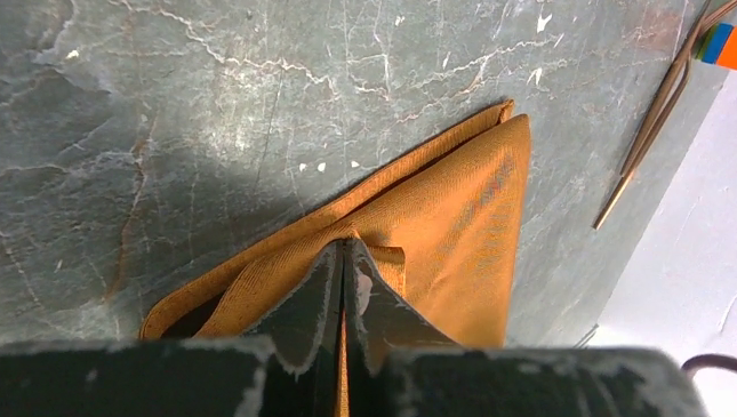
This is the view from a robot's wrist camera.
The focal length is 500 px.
Along the camera's viewing axis, the napkin at [453, 223] is 20 cm out.
Along the camera's viewing axis, the spot at [365, 352] is 7 cm out.
Of the spot at [649, 242] and the spot at [431, 247], the one sitting further away is the spot at [649, 242].
The camera depth at the spot at [138, 144] is 9 cm.
